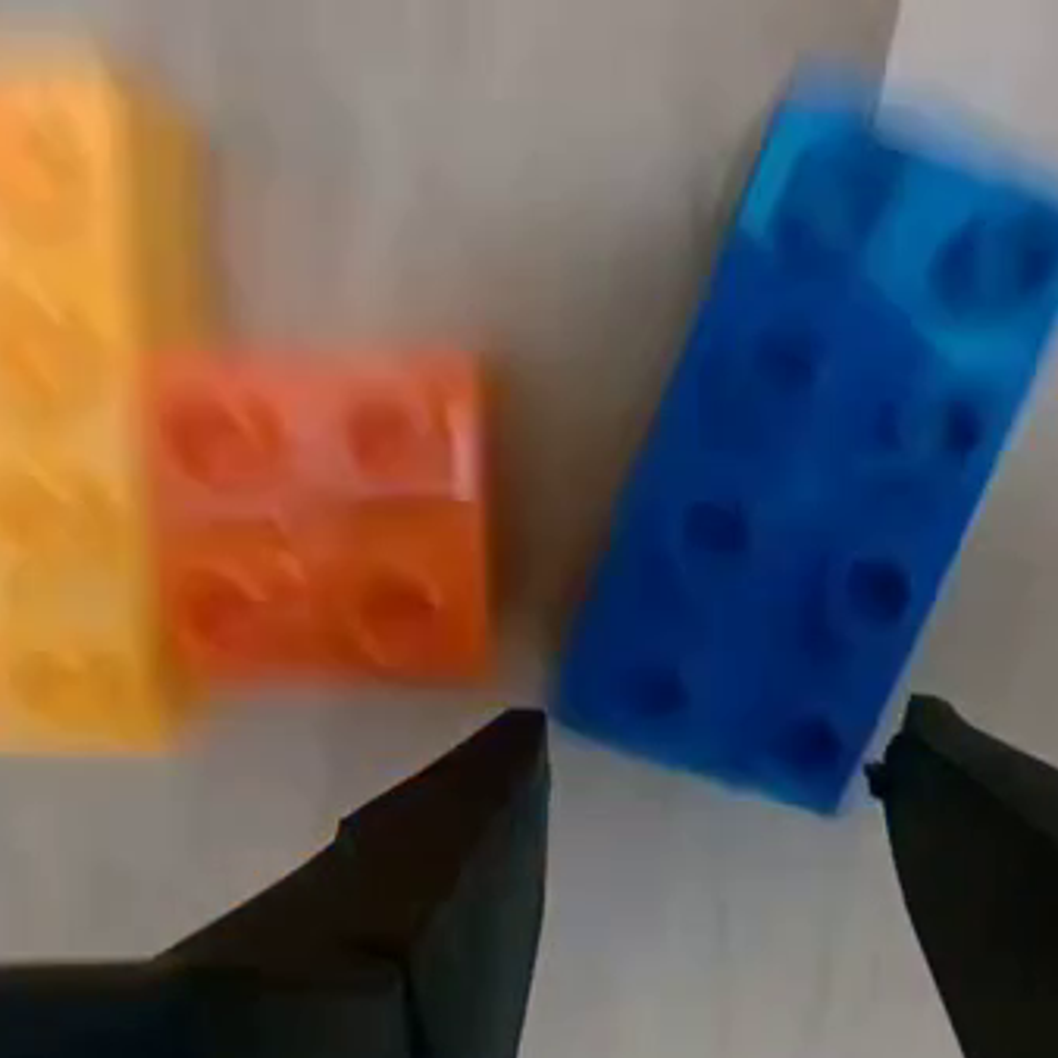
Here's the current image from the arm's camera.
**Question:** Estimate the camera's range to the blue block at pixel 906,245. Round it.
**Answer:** ~4 in

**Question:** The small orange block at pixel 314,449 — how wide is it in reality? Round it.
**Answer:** ~1 in

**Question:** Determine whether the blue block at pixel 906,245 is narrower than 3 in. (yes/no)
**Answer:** yes

